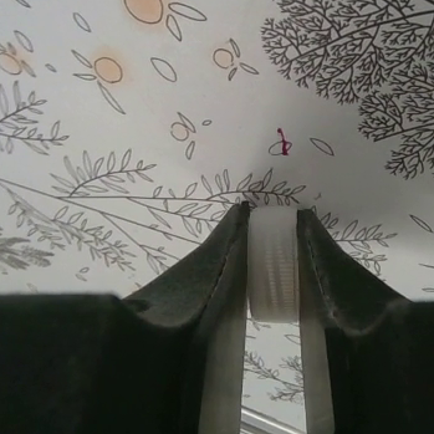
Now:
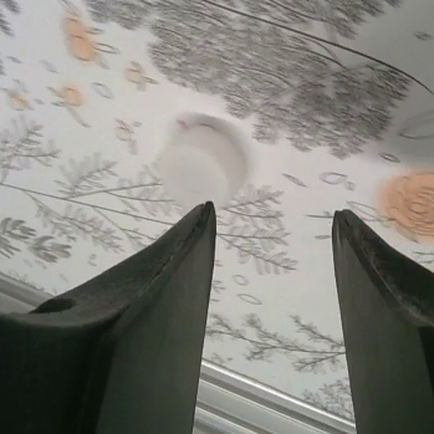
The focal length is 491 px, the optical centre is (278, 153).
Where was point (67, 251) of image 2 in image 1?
[47, 259]
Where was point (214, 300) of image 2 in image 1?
[250, 336]
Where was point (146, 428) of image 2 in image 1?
on the gripper
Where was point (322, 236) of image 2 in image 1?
[432, 289]
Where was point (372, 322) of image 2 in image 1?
on the gripper
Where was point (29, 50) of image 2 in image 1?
out of view
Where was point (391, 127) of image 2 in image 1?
out of view
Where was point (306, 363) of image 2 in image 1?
hidden
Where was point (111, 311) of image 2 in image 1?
on the gripper
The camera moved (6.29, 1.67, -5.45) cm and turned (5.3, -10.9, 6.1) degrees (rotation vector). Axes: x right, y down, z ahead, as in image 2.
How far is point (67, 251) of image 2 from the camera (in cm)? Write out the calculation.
Same point in image 1: (47, 259)
Lens distortion: small
Corrected for the turn = (47, 259) rotated by (-5.3, 10.9, -6.1) degrees = (163, 317)
Parallax in x = 163 − 67 = 96 px
Pixels from centre = 163 − 278 = -115 px
Depth = (focal length × move right − pixels from centre × move ahead) ÷ parallax = (491 × 6.29 − (-115) × (-5.45)) ÷ 96 = (3088.39 − 626.75) ÷ 96 = 2461.64 ÷ 96 = 25.6 cm
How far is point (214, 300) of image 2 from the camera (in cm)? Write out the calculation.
Same point in image 1: (250, 336)
Lens distortion: small
Corrected for the turn = (250, 336) rotated by (-5.3, 10.9, -6.1) degrees = (368, 389)
Parallax in x = 368 − 214 = 154 px
Pixels from centre = 368 − 278 = 90 px
Depth = (focal length × move right − pixels from centre × move ahead) ÷ parallax = (491 × 6.29 − 90 × (-5.45)) ÷ 154 = (3088.39 − (-490.5)) ÷ 154 = 3578.89 ÷ 154 = 23.2 cm
